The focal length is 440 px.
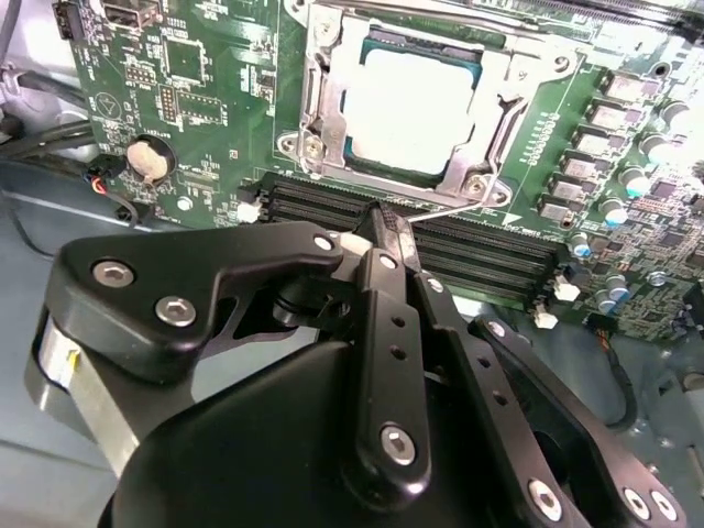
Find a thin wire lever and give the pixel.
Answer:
(446, 213)

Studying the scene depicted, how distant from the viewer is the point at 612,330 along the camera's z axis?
0.226 meters

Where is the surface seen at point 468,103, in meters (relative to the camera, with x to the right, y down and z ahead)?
(0.043, -0.058, 0.160)

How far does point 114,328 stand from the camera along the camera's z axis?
0.068 m

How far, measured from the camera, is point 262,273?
3.87 inches

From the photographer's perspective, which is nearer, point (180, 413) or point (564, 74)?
point (180, 413)

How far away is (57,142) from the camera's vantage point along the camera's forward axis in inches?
8.93

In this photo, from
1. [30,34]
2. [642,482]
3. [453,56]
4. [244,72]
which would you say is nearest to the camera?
[642,482]

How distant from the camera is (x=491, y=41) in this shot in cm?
14.8

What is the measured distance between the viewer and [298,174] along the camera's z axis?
202 millimetres

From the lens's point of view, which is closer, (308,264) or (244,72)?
(308,264)

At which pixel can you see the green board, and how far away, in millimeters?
(187, 99), 188 millimeters

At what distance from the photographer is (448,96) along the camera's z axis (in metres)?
0.159

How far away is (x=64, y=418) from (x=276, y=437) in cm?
4.5

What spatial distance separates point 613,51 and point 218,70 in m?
0.146

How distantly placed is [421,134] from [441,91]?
1.8cm

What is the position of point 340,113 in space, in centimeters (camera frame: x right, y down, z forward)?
(-0.4, -5.8, 17.1)

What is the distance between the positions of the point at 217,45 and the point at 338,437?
160 mm

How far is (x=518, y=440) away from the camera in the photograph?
77 millimetres
